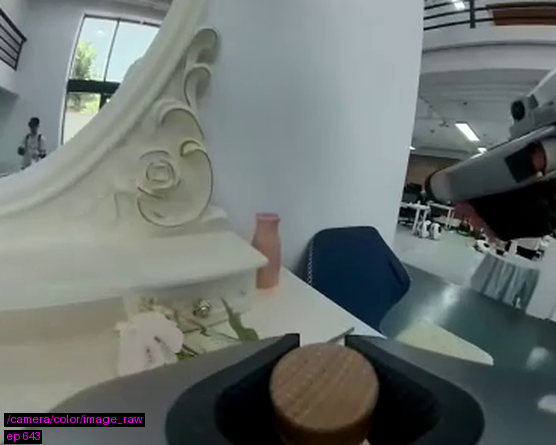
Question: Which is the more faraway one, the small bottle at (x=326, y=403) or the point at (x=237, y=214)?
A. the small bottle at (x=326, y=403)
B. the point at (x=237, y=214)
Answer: B. the point at (x=237, y=214)

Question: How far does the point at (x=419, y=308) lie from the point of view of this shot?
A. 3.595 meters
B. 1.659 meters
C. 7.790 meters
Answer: B. 1.659 meters

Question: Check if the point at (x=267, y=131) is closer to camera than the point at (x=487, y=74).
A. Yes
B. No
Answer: A. Yes

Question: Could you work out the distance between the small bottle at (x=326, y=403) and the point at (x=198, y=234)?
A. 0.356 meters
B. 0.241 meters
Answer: A. 0.356 meters

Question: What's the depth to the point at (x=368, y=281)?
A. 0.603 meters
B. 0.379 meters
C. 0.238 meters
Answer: A. 0.603 meters

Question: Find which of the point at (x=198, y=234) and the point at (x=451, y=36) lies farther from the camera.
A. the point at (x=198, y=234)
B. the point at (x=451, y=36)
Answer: B. the point at (x=451, y=36)

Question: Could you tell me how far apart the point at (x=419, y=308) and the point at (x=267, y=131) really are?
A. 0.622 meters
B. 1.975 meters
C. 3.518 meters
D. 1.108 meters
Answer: B. 1.975 meters

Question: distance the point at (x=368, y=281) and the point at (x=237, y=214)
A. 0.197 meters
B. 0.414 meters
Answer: B. 0.414 meters

